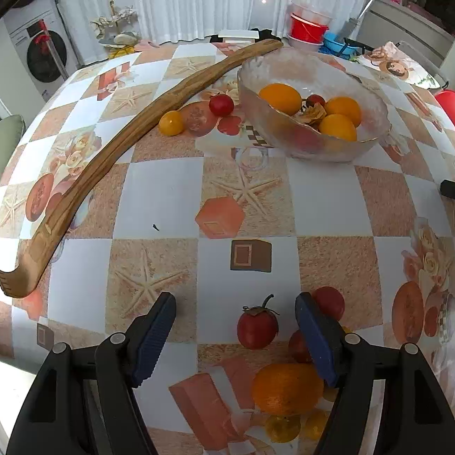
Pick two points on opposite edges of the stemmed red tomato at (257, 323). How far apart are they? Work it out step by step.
Actual span ≈ 2.3 cm
Endpoints: (236, 329), (277, 318)
Span in pixels = sqrt((277 - 236)^2 + (329 - 318)^2) = 42 px
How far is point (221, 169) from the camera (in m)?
0.155
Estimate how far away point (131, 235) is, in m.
0.137
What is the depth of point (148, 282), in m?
0.127
